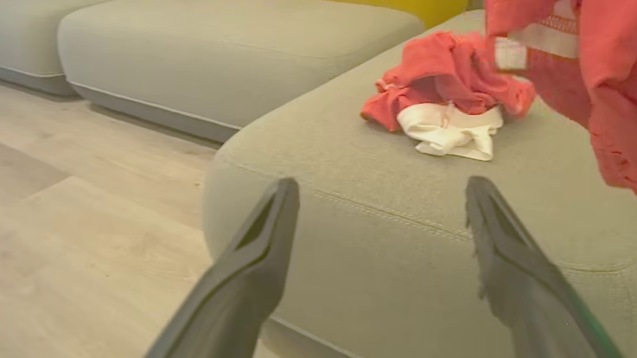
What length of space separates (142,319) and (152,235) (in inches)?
9.62

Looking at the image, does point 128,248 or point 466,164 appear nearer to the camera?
point 466,164

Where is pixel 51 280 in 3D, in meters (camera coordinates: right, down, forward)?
(-0.526, 0.199, 0.948)

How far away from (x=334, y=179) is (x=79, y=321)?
611mm

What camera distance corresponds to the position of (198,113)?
1.290 metres

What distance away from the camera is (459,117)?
1.564ft

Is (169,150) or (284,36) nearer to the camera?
(284,36)

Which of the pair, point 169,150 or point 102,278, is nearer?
point 102,278

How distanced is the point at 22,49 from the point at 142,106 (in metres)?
0.664

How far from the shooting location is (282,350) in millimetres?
748

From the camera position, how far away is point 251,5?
4.592ft

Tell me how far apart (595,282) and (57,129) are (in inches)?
66.64

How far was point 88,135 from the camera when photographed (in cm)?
152.9

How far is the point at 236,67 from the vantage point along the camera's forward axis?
43.90 inches

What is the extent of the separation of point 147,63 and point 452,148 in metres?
1.127

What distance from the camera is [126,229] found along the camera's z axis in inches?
42.00

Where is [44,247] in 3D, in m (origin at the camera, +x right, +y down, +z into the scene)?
(-0.594, 0.147, 1.040)

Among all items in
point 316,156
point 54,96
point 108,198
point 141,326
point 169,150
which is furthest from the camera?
point 54,96

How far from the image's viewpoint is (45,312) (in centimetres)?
87.9

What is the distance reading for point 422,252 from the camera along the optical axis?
447 mm

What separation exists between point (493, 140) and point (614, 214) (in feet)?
0.526

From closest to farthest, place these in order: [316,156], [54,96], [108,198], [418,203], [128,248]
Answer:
[418,203]
[316,156]
[128,248]
[108,198]
[54,96]

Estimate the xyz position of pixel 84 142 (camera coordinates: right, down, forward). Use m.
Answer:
(-0.746, -0.123, 1.485)
